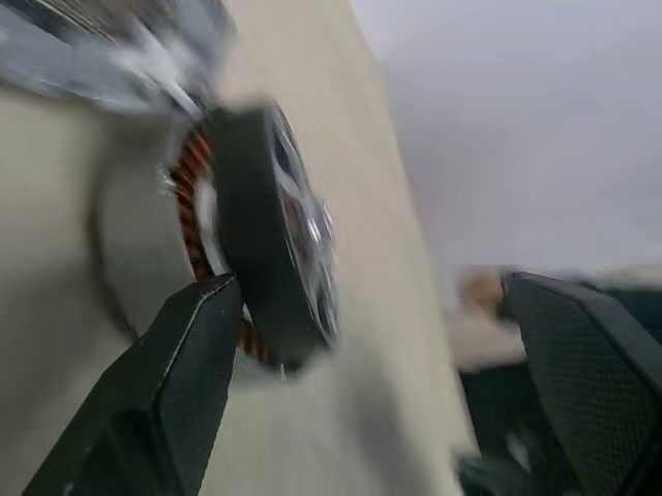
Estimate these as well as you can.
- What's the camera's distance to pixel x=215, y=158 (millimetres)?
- Maybe 99 millimetres.
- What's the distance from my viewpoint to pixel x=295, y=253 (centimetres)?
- 9.9 centimetres from the camera.
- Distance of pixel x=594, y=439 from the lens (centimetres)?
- I'd estimate 6.8 centimetres.
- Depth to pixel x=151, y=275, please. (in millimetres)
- Close to 98 millimetres.
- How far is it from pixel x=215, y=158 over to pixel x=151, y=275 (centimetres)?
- Somewhere around 3.2 centimetres.
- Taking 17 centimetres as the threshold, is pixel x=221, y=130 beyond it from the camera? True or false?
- False.
